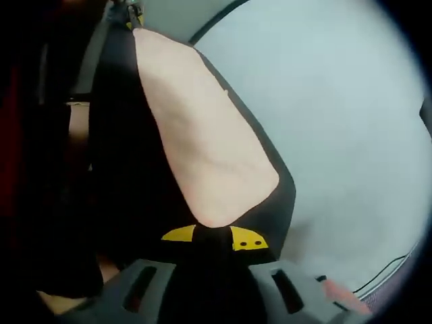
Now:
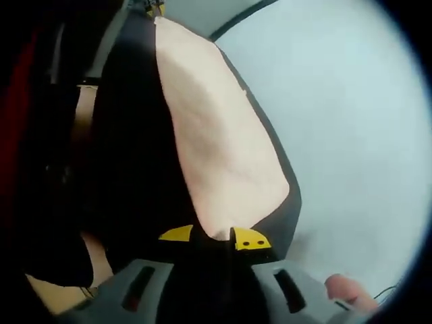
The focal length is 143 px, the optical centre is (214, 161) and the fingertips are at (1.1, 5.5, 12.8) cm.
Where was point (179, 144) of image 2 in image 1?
[167, 149]
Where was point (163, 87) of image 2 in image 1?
[147, 98]
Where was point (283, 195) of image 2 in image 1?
[273, 184]
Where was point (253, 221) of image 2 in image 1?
[242, 211]
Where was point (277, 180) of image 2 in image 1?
[265, 170]
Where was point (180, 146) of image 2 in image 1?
[168, 150]
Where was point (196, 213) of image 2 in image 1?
[191, 210]
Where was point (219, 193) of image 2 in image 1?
[209, 189]
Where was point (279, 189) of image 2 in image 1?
[269, 178]
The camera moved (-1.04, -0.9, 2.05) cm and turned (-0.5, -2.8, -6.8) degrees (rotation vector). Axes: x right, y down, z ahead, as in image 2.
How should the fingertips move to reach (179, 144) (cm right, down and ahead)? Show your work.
In image 1: (167, 149)
Lens distortion: small
Without the rotation = (167, 149) rotated by (0.5, 2.8, 6.8) degrees = (176, 143)
Parallax in x = 176 − 179 = -3 px, too small to triangulate
Depth by eye ≈ 14.6 cm
Right of the camera = (x − centre x) × depth ÷ focal length = (179 − 214) × 14.6 ÷ 143 = -3.6 cm
Down from the camera = (y − centre y) × depth ÷ focal length = (144 − 161) × 14.6 ÷ 143 = -1.7 cm
From the fingertips = (right, down, depth) − fingertips = (-3.6, -1.7, 14.6) − (1.1, 5.5, 12.8) = (-4.7, -7.2, 1.8) cm
Is that point where the fingertips would close? no
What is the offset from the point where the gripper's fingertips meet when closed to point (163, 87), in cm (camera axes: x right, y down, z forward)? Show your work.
In image 1: (147, 98)
Lens distortion: too large to triangulate
Depth by eye ≈ 16.1 cm
Right of the camera ≈ -6.7 cm
Down from the camera ≈ -9.8 cm
From the fingertips = (right, down, depth) − fingertips = (-6.7, -9.8, 16.1) − (1.1, 5.5, 12.8) = (-7.8, -15.3, 3.3) cm
Is that point where the fingertips would close? no
